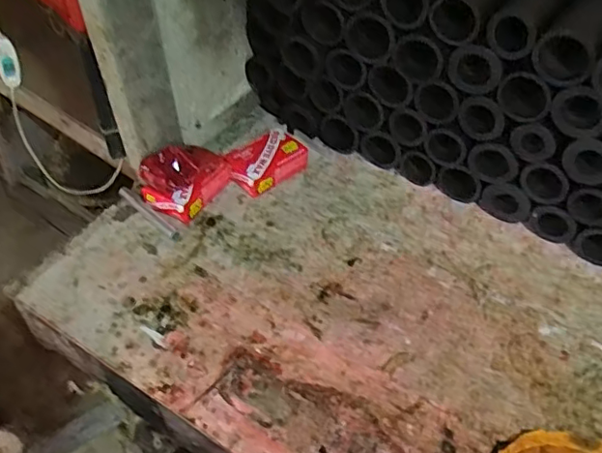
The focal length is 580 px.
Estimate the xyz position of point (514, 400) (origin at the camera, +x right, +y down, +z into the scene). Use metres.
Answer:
(0.193, 0.157, 0.528)

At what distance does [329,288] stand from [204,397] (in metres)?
0.171

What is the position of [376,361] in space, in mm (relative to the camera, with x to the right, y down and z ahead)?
(72, 128, 555)

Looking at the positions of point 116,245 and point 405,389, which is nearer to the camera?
point 405,389

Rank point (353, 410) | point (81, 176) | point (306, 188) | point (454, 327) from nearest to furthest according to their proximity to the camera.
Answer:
point (353, 410)
point (454, 327)
point (306, 188)
point (81, 176)

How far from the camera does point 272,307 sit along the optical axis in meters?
0.594

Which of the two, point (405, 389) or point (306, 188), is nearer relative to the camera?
point (405, 389)

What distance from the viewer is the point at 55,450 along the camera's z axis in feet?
1.863

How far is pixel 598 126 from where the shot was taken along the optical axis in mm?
556

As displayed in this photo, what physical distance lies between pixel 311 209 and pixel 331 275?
106 millimetres

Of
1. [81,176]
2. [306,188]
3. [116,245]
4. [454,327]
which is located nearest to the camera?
[454,327]

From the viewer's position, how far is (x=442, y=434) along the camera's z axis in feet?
1.659

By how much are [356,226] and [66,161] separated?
96.2 centimetres

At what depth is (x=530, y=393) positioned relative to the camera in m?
0.533

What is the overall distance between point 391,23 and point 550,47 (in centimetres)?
15.8

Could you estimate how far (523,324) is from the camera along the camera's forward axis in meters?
0.584

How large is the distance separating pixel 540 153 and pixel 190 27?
0.401 meters

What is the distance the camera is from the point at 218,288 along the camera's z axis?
608 mm

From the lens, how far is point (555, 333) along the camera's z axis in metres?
0.578

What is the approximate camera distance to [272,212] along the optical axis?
0.694 m

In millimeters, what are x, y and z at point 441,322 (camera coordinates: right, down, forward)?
(141, 97, 588)

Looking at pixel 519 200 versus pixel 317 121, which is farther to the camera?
pixel 317 121

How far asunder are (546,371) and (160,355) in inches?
14.36
